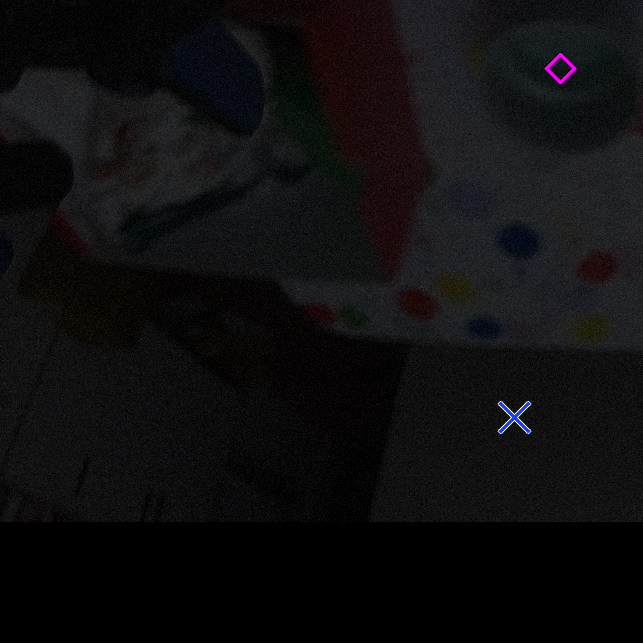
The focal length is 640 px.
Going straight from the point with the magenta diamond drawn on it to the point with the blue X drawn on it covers 3.7 feet.
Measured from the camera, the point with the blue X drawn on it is 4.4 feet away.
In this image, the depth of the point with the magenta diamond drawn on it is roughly 1.1 feet.
